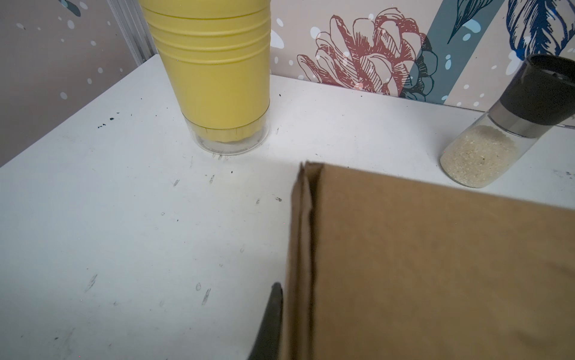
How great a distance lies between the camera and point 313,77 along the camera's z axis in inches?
16.93

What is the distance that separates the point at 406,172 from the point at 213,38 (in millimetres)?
262

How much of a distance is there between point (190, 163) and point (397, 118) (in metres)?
0.327

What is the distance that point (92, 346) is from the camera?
14.8cm

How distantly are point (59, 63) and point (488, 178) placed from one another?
632mm

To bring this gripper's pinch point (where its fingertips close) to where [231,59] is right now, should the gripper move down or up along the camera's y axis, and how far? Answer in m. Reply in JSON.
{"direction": "up", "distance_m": 0.146}

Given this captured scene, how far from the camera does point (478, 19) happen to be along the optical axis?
0.321m

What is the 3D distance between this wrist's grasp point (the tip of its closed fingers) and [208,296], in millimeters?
111

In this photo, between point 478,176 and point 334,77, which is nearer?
point 478,176

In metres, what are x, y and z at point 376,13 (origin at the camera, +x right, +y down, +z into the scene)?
(0.152, -0.255, 0.341)

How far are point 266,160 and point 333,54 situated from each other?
0.267 m

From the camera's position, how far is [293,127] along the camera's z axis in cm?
30.9

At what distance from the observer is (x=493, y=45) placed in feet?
1.107

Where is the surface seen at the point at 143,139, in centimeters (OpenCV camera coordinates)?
(-19.4, -4.6, 27.5)

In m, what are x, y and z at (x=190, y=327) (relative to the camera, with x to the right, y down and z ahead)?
(-0.075, 0.111, 0.159)

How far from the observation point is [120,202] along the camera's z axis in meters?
0.218

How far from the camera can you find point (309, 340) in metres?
0.064

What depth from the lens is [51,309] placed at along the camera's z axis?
160mm

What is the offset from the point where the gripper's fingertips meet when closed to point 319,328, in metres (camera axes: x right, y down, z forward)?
(0.023, 0.046, 0.043)

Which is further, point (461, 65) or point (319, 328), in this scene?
point (461, 65)

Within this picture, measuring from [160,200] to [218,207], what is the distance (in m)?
0.063

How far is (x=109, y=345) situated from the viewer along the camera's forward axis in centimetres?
14.9

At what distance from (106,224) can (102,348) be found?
10.2 centimetres

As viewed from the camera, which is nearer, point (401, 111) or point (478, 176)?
point (478, 176)

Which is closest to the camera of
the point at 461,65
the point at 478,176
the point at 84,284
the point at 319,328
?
the point at 319,328

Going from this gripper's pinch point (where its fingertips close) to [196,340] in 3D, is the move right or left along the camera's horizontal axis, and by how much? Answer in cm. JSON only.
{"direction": "left", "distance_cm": 6.8}

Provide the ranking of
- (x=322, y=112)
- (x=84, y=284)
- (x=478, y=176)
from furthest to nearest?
1. (x=322, y=112)
2. (x=478, y=176)
3. (x=84, y=284)
